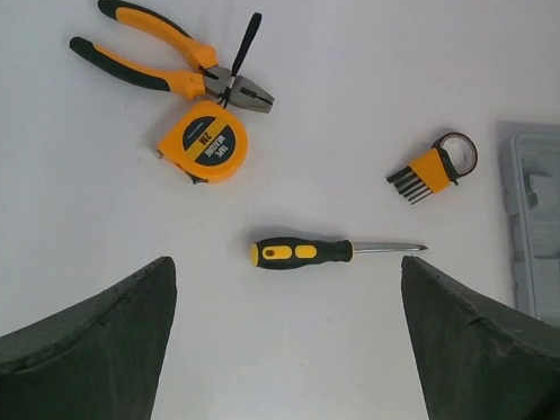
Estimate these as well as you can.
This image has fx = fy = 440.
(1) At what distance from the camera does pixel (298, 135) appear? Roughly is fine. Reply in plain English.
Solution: The z-distance from the camera to pixel (298, 135) is 15in.
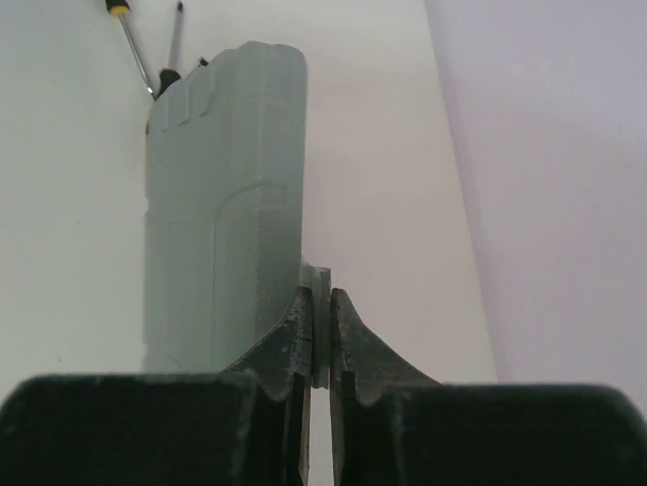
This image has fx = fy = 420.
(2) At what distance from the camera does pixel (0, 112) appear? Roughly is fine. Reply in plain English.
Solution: The z-distance from the camera to pixel (0, 112) is 12in.
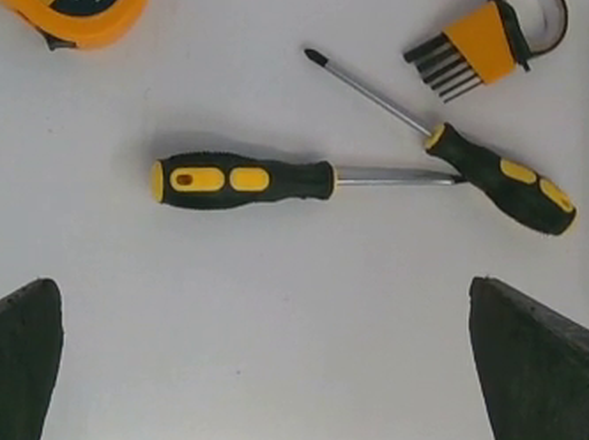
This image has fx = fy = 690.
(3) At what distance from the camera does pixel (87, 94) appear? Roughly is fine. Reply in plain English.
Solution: The z-distance from the camera to pixel (87, 94) is 12in.
